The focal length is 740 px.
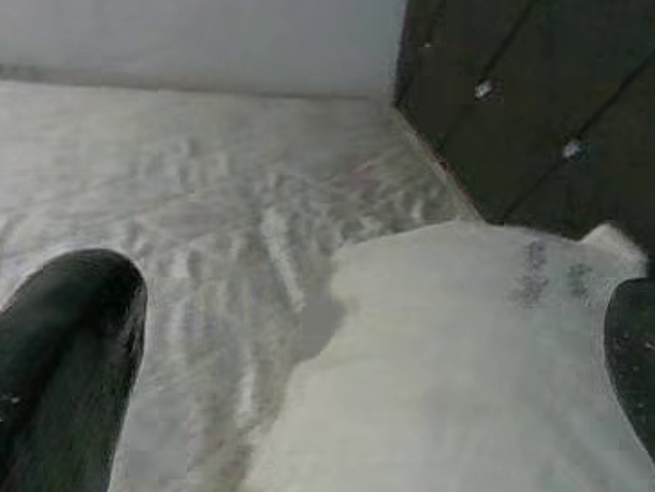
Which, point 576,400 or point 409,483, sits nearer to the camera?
point 409,483

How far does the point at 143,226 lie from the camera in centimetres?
96.4

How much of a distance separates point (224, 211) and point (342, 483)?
643mm

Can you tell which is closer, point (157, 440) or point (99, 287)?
point (99, 287)

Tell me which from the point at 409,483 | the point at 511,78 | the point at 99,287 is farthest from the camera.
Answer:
the point at 511,78

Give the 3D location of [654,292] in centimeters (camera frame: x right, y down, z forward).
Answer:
(4.1, 0.6, 9.2)

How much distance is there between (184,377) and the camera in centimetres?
71.3

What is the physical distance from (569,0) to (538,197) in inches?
9.34

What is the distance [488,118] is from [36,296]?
3.397 feet

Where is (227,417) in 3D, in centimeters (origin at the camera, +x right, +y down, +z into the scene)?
(-9.2, 15.7, 67.3)

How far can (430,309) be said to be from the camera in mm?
567

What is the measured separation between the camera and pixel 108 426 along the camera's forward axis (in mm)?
91

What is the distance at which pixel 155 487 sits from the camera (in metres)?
0.591

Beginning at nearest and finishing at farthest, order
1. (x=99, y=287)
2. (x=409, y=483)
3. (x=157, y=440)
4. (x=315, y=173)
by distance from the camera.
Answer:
1. (x=99, y=287)
2. (x=409, y=483)
3. (x=157, y=440)
4. (x=315, y=173)

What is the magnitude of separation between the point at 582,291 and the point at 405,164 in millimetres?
660

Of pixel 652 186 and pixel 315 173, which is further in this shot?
pixel 315 173

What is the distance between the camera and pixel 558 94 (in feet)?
2.897

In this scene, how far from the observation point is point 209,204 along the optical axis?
1039 millimetres

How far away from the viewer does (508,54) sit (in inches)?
39.84

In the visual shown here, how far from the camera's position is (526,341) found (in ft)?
1.706

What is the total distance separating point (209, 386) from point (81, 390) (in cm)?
64.5

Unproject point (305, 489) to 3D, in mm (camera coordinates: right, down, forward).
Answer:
(-13, 143, 432)

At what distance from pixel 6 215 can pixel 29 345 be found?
3.119 feet
